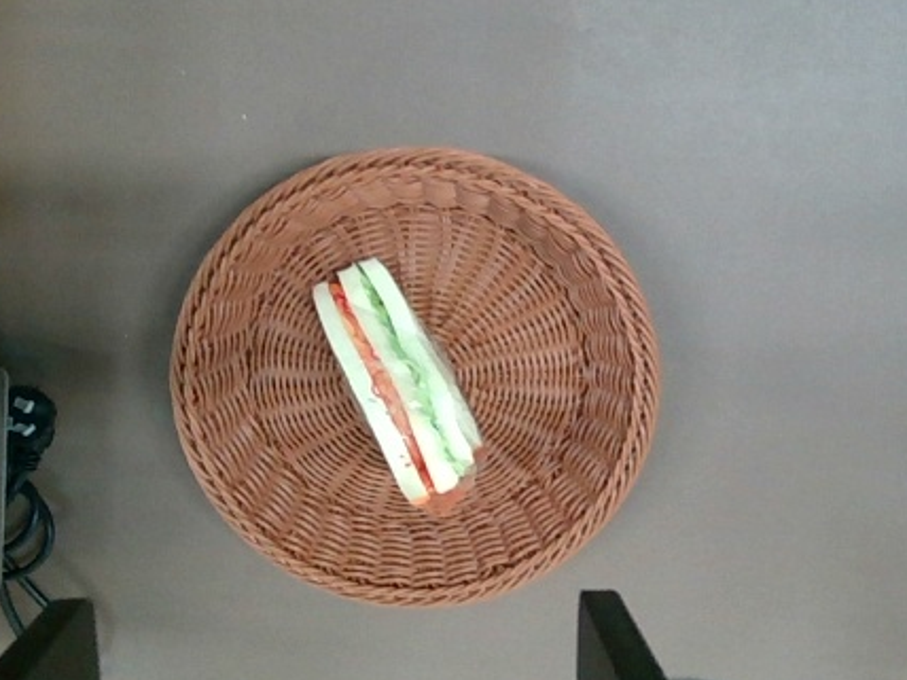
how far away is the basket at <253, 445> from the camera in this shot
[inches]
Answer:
21.1 inches
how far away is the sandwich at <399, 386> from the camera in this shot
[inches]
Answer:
17.7 inches
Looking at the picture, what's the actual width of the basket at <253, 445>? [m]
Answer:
0.290 metres
